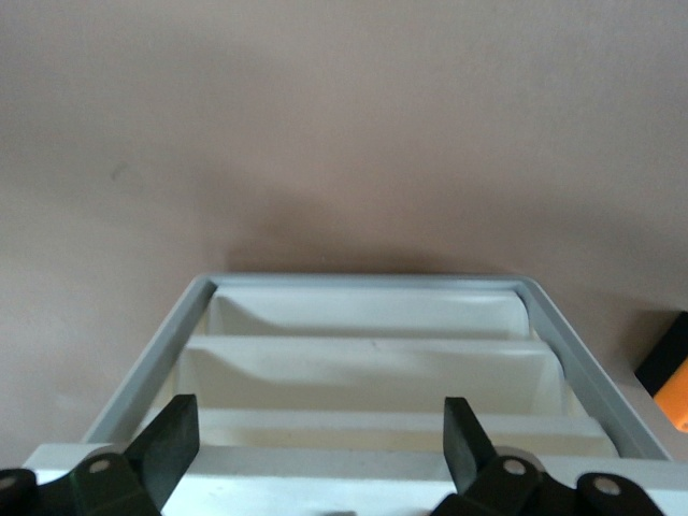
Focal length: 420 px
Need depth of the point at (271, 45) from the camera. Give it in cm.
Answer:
Roughly 28.3 centimeters from the viewpoint.
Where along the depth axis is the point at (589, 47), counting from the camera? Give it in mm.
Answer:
It's about 270 millimeters away.
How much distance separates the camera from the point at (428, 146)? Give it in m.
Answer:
It's 0.306 meters away.
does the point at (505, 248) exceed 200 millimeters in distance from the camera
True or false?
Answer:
true
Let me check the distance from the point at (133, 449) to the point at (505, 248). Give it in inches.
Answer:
Roughly 11.8 inches in a straight line.
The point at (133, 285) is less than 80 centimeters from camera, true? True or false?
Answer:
true
